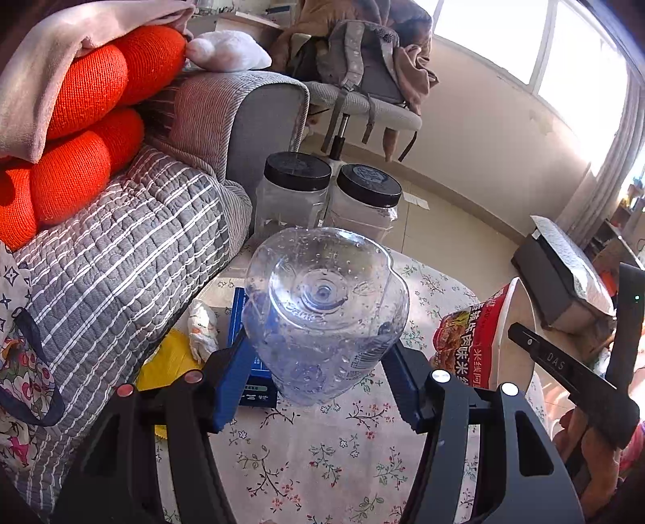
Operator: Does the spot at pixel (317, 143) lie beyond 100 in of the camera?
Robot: No.
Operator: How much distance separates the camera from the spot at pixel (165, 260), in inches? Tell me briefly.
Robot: The spot at pixel (165, 260) sits 9.0 in from the camera.
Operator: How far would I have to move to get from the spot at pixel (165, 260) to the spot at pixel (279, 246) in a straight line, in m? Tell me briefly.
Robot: The spot at pixel (165, 260) and the spot at pixel (279, 246) are 0.187 m apart.
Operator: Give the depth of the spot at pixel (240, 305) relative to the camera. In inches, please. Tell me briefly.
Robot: The distance between the lens and the spot at pixel (240, 305) is 10.7 in.
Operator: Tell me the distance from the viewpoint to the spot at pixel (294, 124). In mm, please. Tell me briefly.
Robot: The spot at pixel (294, 124) has a depth from the camera of 399 mm.
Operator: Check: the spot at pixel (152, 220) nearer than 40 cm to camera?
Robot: Yes.
